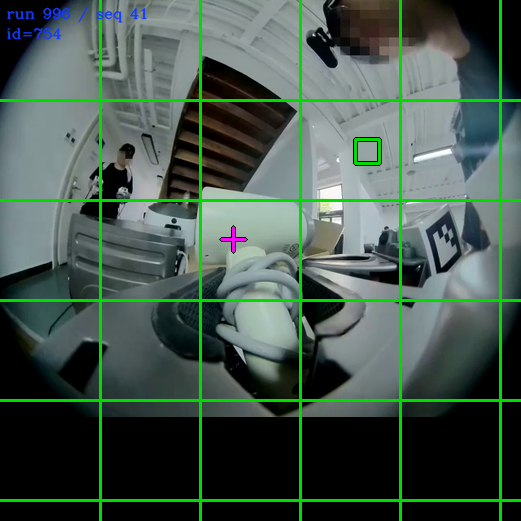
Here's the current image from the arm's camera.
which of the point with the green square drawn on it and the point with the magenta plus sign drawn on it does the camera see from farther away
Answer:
point with the green square drawn on it
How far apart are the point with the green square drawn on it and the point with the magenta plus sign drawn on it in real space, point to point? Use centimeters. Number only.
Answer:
292.4
